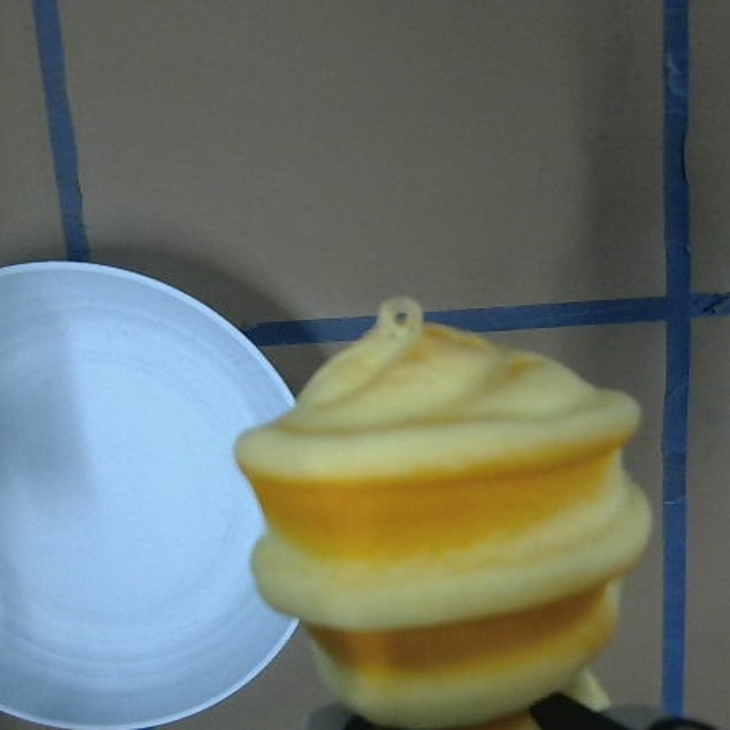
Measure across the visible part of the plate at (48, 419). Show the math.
Actual size ≈ 20.0 cm
Opposite edges: (67, 262), (74, 726)
Apparent size = √((74 − 67)² + (726 − 262)²) = 464 px
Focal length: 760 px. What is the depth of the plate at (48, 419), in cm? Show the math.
Distance from the camera = focal length × actual size / apparent size = 760 × 20.0 / 464 = 32.8 cm
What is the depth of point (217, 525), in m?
0.335
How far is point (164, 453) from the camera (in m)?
0.329
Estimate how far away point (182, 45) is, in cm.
29.8
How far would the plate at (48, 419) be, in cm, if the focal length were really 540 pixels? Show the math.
Distance from the camera = focal length × actual size / apparent size = 540 × 20.0 / 464 = 23.3 cm
